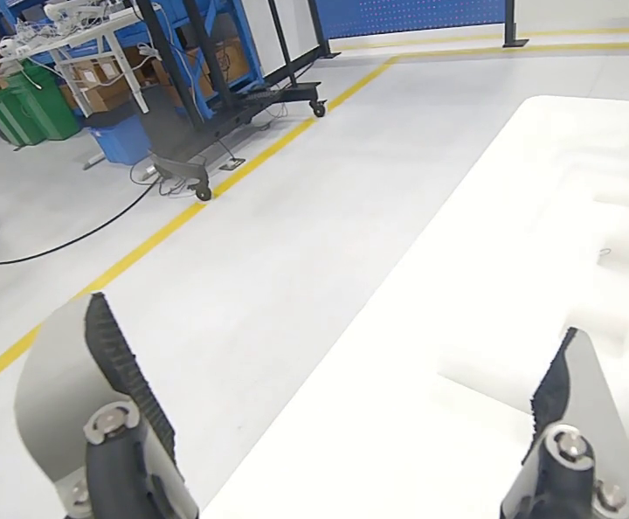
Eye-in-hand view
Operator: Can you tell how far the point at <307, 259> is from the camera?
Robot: 153.0 cm
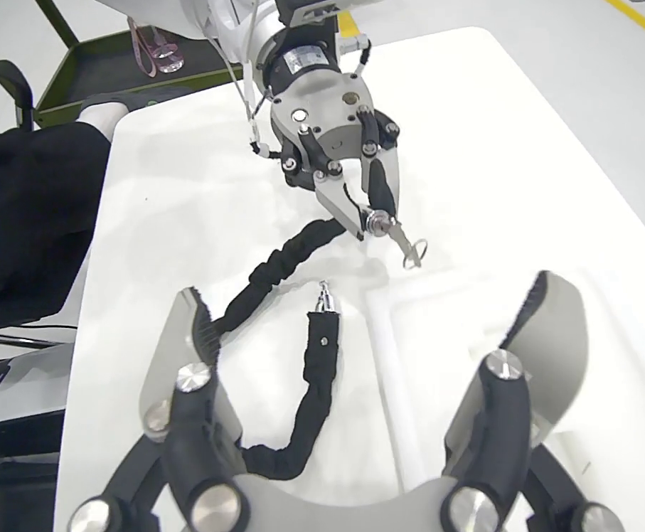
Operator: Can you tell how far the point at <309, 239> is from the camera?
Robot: 33.1 cm
